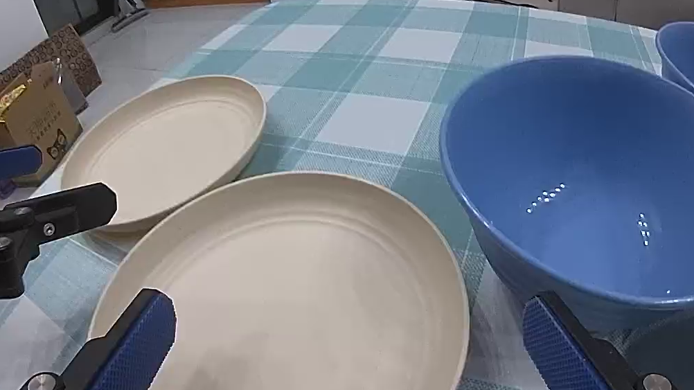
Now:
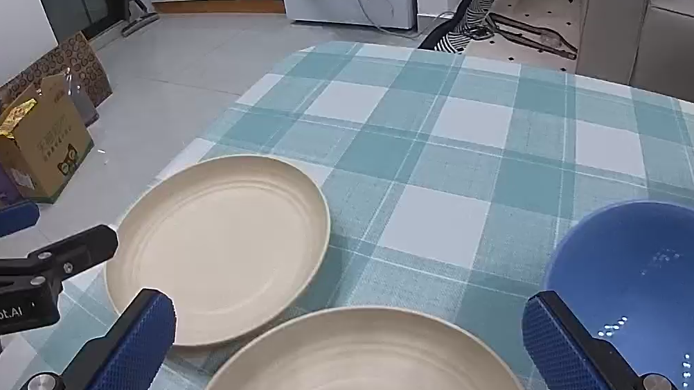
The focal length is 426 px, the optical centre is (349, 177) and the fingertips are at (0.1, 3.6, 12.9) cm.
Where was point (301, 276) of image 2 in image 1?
[233, 167]
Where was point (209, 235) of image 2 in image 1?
[159, 147]
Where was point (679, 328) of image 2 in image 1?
[636, 190]
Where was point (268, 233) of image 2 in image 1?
[212, 138]
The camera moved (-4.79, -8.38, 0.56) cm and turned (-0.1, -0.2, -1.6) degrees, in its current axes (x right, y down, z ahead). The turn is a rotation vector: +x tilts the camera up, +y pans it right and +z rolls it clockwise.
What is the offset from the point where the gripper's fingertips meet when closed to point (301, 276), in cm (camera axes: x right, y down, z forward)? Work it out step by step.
Match in image 1: (233, 167)
Lens distortion: small
Corrected for the turn = (233, 167) rotated by (0.1, 0.2, 1.6) degrees = (235, 163)
Shift in y = 163 − 276 = -113 px
Pixels from centre = 163 − 177 = -14 px
Depth = (focal length × move down − pixels from centre × move ahead) / shift = (426 × (-8.38) − (-14) × 0.56) / (-113) = (-3569.88 − (-7.84)) / (-113) = -3562.04 / (-113) = 31.5 cm
Right of the camera ≈ -3.6 cm
Down from the camera ≈ 7.5 cm
Offset = (right, down, depth) − fingertips = (-3.6, 7.5, 31.5) − (0.1, 3.6, 12.9) = (-3.7, 3.9, 18.6) cm
Would the fingertips close on that exact spot? no
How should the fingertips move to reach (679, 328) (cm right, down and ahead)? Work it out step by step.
Match in image 1: (636, 190)
Lens distortion: too large to triangulate
Estimated depth ≈ 20.3 cm
Right of the camera ≈ 21.6 cm
Down from the camera ≈ 9.9 cm
Offset = (right, down, depth) − fingertips = (21.6, 9.9, 20.3) − (0.1, 3.6, 12.9) = (21.5, 6.3, 7.4) cm
Would the fingertips close on that exact spot? no
